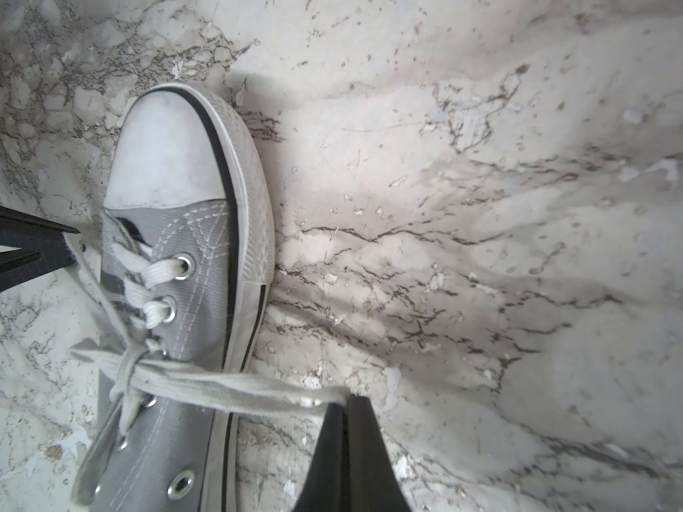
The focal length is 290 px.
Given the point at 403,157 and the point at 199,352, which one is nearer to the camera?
the point at 199,352

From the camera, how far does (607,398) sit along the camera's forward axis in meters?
0.097

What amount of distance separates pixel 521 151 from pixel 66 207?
0.926ft

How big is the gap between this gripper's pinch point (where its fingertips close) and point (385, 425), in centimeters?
3.5

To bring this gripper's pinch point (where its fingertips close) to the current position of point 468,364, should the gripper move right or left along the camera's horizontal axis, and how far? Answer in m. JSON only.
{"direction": "right", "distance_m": 0.049}

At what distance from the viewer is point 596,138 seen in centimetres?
10.3

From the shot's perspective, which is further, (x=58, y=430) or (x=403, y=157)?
(x=58, y=430)

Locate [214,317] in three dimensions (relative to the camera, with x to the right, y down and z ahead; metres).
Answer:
(-0.047, 0.021, 0.105)

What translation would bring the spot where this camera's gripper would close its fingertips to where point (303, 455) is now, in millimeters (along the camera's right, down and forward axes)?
(-18, 35, 36)

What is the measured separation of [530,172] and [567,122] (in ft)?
0.067

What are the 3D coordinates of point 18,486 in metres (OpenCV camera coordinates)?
(-0.226, 0.151, 0.201)

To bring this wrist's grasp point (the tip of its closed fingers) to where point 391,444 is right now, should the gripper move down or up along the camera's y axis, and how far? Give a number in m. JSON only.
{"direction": "down", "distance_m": 0.023}

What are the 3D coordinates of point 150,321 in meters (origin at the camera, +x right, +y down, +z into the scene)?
(-0.069, 0.022, 0.103)

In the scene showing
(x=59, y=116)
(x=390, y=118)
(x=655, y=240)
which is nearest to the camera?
(x=655, y=240)

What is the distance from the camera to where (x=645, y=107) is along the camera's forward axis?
9.9 centimetres

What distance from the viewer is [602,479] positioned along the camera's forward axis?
96 mm

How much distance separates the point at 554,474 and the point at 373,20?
18.8cm

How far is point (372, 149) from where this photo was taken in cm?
13.0

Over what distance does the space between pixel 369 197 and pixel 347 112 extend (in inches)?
1.59

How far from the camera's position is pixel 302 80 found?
0.145 meters

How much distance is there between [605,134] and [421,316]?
90 millimetres

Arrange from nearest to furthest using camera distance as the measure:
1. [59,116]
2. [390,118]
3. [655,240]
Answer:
[655,240] → [390,118] → [59,116]

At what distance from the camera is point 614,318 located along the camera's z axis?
98 mm

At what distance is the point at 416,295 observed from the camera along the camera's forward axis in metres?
0.120

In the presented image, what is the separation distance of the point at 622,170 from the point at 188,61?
22.1cm

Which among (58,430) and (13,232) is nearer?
(13,232)

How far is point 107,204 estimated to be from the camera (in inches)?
4.73
